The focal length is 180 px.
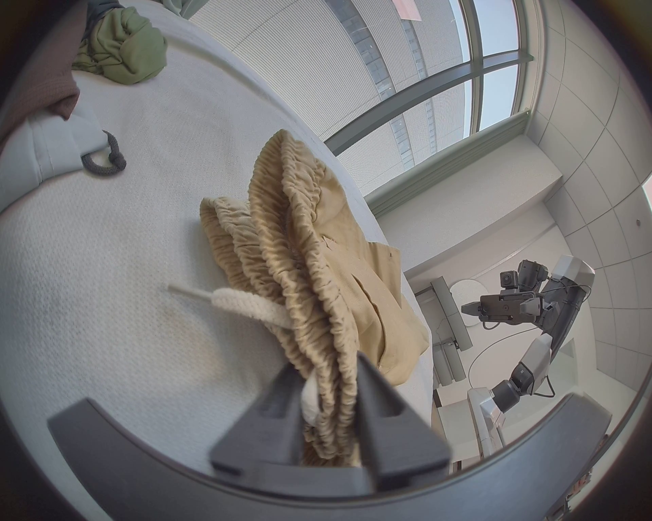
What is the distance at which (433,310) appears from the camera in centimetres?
224.6

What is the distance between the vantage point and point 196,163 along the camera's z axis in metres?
0.094

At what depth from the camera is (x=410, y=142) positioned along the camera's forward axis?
4.506 feet

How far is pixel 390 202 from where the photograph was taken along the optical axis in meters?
1.922

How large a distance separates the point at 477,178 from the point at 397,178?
1.087 meters

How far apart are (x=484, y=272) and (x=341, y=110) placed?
8.820ft

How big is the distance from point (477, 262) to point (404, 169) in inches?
67.10

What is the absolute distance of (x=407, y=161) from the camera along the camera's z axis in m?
1.593

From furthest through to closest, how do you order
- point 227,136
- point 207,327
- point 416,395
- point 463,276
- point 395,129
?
point 463,276 > point 395,129 > point 416,395 > point 227,136 > point 207,327

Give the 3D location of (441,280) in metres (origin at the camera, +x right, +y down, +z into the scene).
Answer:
(1.506, 0.260, 2.023)

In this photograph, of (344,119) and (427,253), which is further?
(427,253)

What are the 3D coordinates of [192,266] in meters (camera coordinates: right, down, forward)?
(-0.062, 0.003, 0.070)

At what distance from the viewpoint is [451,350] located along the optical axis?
1.751 metres

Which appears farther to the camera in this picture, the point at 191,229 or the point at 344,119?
the point at 344,119

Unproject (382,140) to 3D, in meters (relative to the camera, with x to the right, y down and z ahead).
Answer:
(0.492, -1.048, 1.306)

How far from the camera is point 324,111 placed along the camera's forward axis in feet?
3.392

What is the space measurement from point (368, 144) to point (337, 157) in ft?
0.979

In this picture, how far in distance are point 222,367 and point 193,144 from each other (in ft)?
0.479

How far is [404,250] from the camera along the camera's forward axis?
1.954 m

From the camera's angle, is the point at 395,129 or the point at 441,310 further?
the point at 441,310

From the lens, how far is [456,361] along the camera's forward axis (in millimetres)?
1680

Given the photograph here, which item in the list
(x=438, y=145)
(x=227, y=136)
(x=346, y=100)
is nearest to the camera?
(x=227, y=136)
